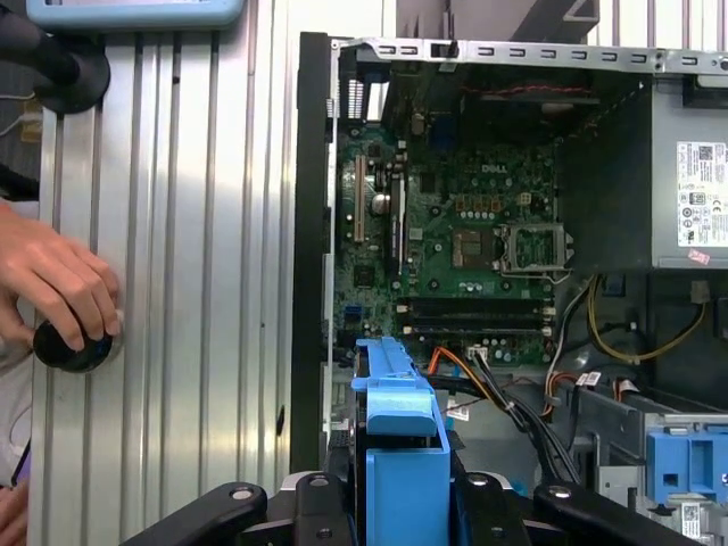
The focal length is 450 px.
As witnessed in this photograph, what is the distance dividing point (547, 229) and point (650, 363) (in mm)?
172

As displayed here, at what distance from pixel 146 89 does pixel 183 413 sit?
345 millimetres

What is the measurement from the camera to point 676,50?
1.039 feet

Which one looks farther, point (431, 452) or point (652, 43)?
point (652, 43)

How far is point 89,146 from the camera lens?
473 millimetres

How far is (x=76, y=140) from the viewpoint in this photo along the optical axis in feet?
1.551

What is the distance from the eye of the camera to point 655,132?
329 mm

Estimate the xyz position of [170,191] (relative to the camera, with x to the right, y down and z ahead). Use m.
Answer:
(-0.202, -0.091, 0.475)

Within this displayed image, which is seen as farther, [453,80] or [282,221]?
[282,221]

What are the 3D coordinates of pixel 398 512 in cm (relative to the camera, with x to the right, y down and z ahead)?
(0.9, 5.9, 11.3)

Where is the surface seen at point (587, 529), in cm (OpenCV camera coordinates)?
(5.0, 5.6, 9.9)

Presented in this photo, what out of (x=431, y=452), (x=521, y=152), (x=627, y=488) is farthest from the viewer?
(x=521, y=152)

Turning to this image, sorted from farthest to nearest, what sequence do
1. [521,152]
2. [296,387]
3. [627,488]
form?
1. [521,152]
2. [627,488]
3. [296,387]

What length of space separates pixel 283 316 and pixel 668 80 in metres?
0.387

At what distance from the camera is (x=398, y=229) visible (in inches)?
15.37

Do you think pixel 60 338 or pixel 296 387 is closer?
pixel 296 387

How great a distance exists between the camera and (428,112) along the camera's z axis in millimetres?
425

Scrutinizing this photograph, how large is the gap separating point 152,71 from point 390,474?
19.99 inches

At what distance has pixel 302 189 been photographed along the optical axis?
30.2 centimetres

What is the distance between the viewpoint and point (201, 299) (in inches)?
18.56

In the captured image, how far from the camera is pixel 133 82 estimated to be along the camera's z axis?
1.565ft

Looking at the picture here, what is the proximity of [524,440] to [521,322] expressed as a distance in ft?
0.410

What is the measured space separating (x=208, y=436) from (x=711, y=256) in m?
0.473
